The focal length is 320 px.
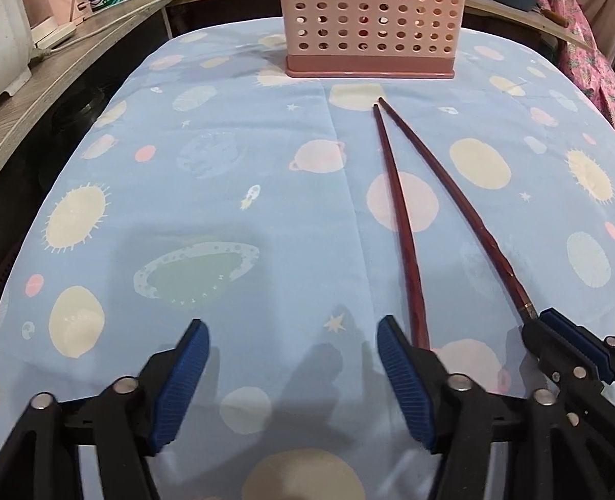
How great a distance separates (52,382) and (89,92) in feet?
1.772

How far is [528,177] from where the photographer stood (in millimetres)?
201

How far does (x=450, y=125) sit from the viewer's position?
233 millimetres

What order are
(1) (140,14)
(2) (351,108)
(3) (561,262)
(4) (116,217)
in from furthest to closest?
(1) (140,14) → (2) (351,108) → (4) (116,217) → (3) (561,262)

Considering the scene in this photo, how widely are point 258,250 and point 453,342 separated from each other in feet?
0.385

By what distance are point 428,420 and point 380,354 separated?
4.6cm

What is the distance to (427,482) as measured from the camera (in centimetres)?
10.8

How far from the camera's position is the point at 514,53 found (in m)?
0.353

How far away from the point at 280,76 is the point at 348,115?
100 millimetres

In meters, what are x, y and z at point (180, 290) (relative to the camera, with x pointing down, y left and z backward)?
(0.023, 0.071, -0.164)

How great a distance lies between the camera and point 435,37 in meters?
0.246

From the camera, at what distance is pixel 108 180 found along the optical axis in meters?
0.215

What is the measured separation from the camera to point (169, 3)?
47.4 cm

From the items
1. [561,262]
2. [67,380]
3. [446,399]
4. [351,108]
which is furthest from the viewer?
[351,108]

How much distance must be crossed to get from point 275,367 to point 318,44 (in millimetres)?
278

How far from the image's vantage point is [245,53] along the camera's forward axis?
322 millimetres

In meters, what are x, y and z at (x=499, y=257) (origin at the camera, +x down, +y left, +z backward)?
(0.005, -0.117, -0.166)

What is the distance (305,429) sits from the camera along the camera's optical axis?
0.127m

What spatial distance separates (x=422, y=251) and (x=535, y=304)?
0.081 metres

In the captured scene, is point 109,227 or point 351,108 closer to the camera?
point 109,227

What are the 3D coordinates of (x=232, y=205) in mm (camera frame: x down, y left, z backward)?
(-28, 47, -194)

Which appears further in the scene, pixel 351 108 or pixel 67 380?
pixel 351 108

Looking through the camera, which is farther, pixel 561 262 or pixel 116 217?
pixel 116 217
